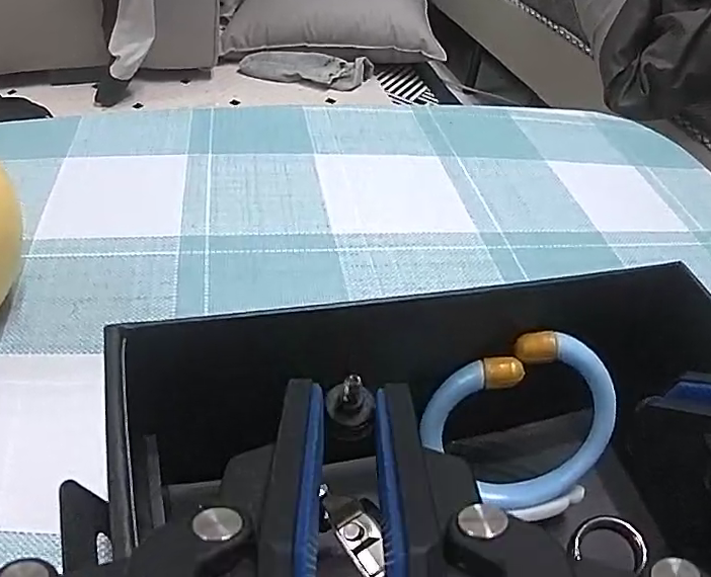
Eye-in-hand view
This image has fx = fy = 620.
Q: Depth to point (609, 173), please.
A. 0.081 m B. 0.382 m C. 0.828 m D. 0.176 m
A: B.
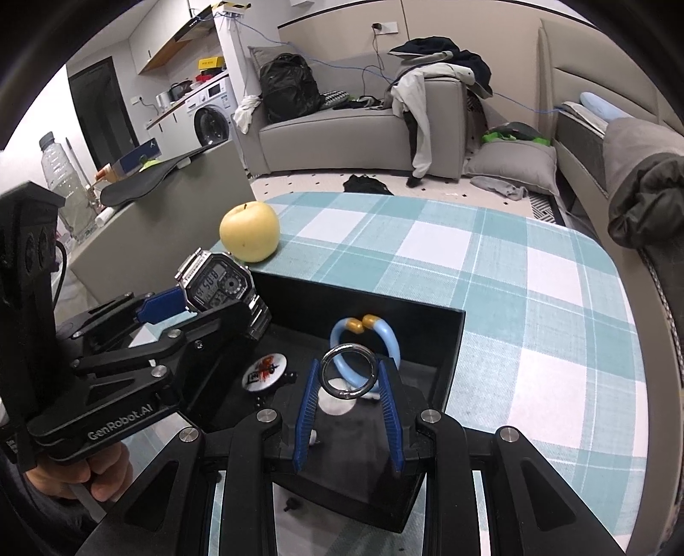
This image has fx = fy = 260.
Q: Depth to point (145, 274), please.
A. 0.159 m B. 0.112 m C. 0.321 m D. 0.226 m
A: C.
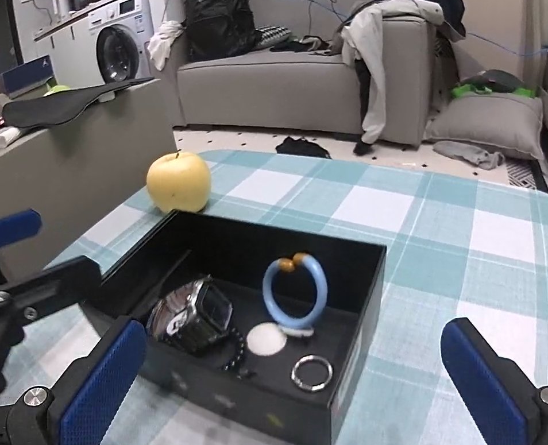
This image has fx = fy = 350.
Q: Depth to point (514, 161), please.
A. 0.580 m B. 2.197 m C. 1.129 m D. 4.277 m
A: C.
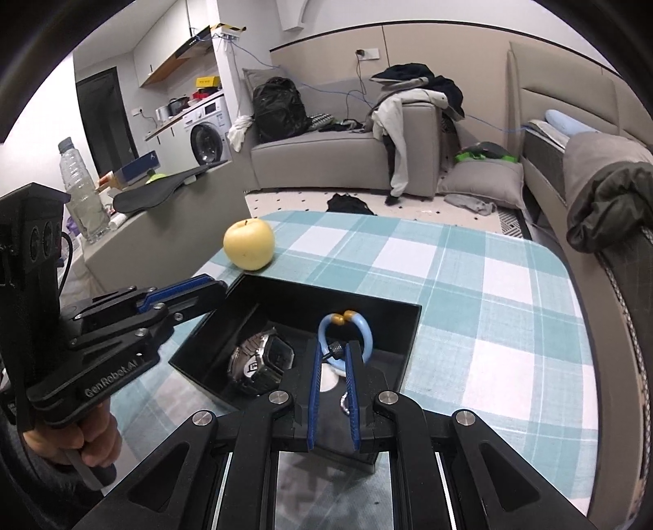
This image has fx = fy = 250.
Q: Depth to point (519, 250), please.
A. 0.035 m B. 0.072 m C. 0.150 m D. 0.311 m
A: D.
